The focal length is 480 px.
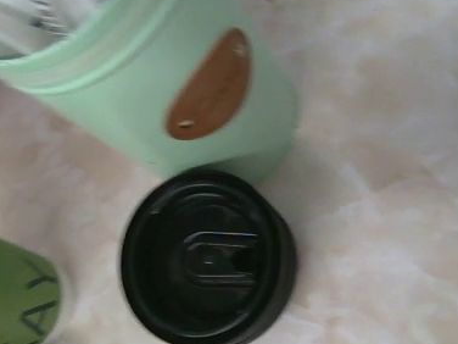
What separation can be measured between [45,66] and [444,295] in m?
0.21

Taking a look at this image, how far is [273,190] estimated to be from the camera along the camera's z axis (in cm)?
29.2

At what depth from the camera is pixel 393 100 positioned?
280 millimetres

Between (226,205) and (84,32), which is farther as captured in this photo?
(226,205)

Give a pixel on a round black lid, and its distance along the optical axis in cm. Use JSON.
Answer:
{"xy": [207, 259], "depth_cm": 25.7}

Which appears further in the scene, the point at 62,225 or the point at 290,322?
the point at 62,225

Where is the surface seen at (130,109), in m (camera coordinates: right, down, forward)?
(-0.042, -0.026, 0.210)

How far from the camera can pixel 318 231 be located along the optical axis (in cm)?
27.0

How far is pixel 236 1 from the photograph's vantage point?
231 mm

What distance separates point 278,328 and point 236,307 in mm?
32

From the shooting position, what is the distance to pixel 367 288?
24.7cm

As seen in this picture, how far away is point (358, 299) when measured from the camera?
24.7 centimetres

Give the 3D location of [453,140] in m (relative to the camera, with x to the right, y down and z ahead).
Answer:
(0.122, -0.017, 0.256)

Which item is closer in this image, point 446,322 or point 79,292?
point 446,322

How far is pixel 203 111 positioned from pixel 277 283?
0.09 metres

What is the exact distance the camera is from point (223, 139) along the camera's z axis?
0.25m

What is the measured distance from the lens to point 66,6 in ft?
0.53

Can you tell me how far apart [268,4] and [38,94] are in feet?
0.66
